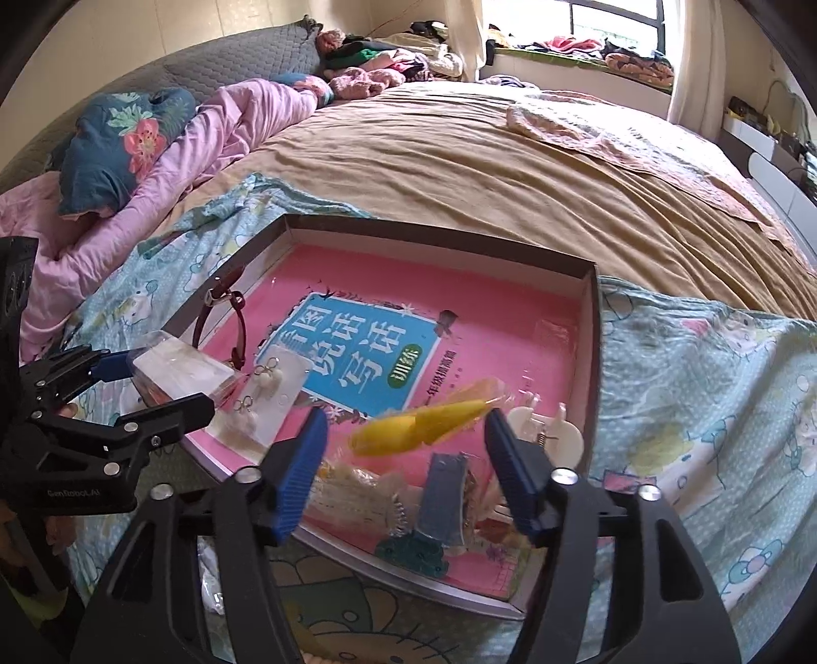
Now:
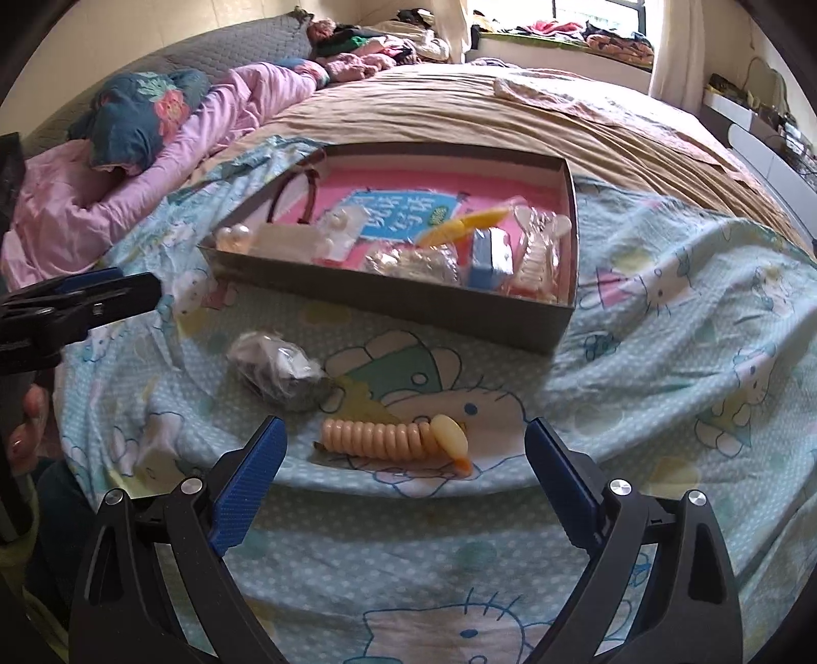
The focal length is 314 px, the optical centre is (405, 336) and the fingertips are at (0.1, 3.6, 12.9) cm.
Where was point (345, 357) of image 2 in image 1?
[275, 569]
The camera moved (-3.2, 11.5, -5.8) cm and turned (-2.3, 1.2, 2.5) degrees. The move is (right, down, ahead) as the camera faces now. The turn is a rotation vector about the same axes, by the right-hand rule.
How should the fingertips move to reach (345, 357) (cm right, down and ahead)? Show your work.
Match in image 1: (275, 569)
Lens distortion: too large to triangulate
Depth: about 18.9 cm
Right of the camera = (x - centre x) * depth / focal length = (345 - 405) * 18.9 / 314 = -3.6 cm
Down from the camera = (y - centre y) * depth / focal length = (357 - 336) * 18.9 / 314 = 1.3 cm
From the fingertips = (right, down, depth) - fingertips = (-3.6, 1.3, 18.9) - (0.1, 3.6, 12.9) = (-3.7, -2.3, 6.0) cm
Between the fingers? no
